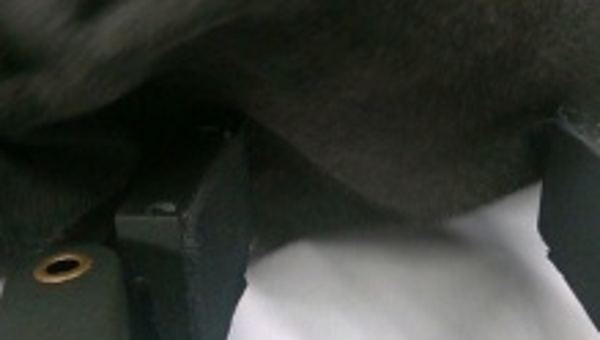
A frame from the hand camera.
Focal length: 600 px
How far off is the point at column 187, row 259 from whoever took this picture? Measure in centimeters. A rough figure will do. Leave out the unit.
8
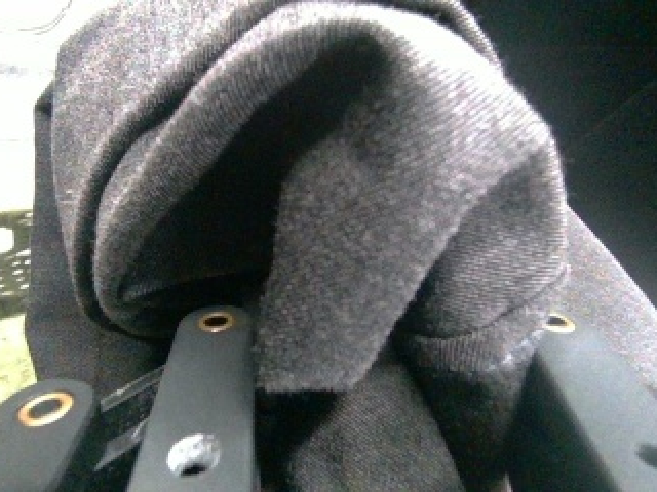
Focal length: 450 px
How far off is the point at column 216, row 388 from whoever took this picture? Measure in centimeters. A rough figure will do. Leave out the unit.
6
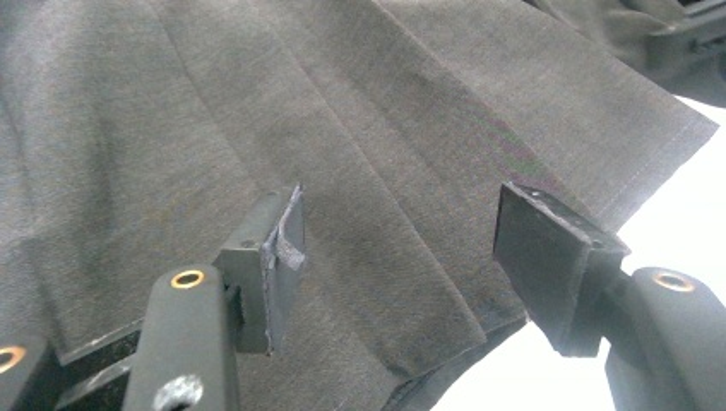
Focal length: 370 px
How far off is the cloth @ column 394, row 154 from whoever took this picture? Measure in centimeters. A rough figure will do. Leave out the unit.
19
